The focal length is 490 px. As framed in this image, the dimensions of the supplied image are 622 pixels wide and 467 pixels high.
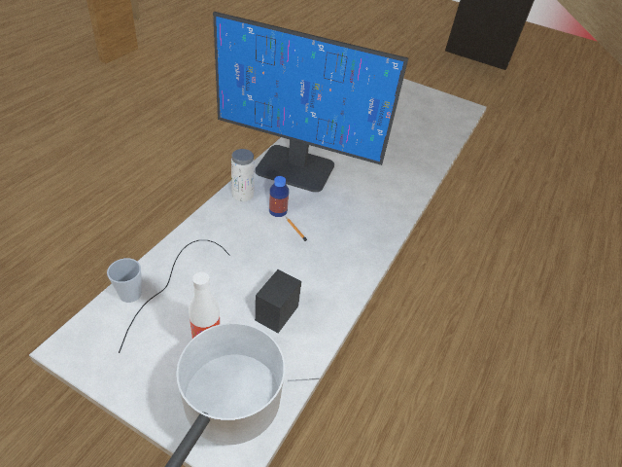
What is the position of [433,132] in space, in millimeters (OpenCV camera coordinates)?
(444, -363, 1770)

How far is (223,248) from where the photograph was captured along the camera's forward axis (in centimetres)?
127.5

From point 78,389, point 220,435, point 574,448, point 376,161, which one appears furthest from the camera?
point 574,448

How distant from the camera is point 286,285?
108.8 cm

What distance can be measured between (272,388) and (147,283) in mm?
406

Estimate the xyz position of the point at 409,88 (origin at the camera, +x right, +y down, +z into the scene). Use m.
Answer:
(0.400, -0.589, 1.989)

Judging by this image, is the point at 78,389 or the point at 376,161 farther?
the point at 376,161

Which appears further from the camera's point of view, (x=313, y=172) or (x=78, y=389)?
(x=313, y=172)

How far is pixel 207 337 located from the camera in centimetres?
98.2

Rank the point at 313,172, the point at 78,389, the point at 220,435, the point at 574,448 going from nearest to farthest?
1. the point at 220,435
2. the point at 78,389
3. the point at 313,172
4. the point at 574,448

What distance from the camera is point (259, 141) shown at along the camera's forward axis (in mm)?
2824

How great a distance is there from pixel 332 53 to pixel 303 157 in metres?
0.353

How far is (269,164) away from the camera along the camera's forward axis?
5.017 feet

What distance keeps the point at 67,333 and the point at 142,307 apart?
16.0cm

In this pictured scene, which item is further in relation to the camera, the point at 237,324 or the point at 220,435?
the point at 237,324

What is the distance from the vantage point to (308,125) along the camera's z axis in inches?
55.71

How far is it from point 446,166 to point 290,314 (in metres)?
0.814

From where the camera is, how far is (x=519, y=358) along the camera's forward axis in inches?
76.92

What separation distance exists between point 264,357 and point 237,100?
0.777 m

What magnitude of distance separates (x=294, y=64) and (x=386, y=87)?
25.1 centimetres

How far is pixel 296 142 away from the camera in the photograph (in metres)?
1.482

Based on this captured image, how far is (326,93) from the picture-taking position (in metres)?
1.331

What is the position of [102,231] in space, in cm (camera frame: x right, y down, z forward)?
(-94.4, -1.1, 222.1)
